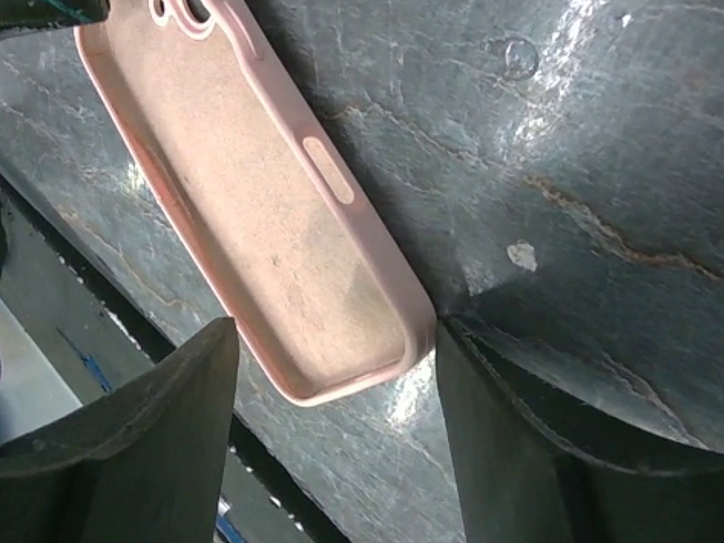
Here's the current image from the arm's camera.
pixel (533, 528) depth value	8 cm.
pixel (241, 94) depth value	17 cm.
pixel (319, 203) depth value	16 cm.
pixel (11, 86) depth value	28 cm.
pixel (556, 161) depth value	12 cm.
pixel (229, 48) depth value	16 cm.
